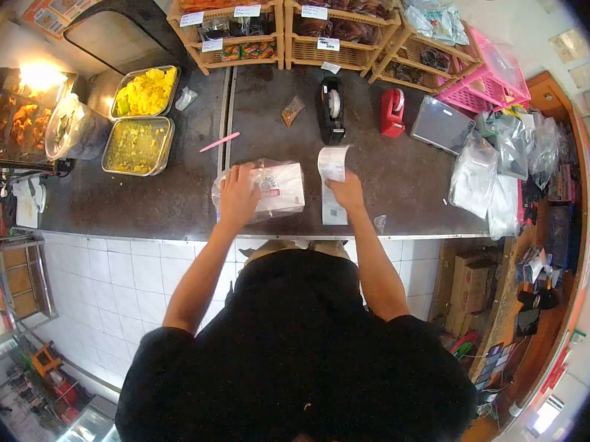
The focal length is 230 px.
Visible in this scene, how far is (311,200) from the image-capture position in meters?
0.70

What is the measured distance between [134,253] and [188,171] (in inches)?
51.22

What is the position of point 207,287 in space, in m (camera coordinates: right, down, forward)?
(-0.172, 0.133, 0.414)

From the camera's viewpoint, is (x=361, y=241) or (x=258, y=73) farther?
(x=258, y=73)

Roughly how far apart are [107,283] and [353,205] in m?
2.08

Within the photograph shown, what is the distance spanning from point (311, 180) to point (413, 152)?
1.291 ft

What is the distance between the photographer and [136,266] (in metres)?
1.48

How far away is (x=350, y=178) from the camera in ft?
1.80

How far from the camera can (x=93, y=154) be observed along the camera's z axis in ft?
1.98

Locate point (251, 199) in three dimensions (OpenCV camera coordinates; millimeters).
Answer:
(-102, -51, 526)

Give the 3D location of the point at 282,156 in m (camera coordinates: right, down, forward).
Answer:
(-0.038, -0.200, 0.684)

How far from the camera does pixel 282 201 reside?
0.57 meters

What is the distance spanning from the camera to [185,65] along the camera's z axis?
2.063 ft

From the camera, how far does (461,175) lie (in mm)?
700

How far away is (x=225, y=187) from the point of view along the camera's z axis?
1.623ft

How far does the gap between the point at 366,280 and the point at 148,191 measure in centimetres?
72.8

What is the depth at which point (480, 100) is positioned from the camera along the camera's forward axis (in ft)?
2.28

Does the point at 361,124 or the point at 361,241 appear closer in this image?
the point at 361,241

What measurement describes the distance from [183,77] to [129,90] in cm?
22.8

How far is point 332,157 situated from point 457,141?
0.56 metres
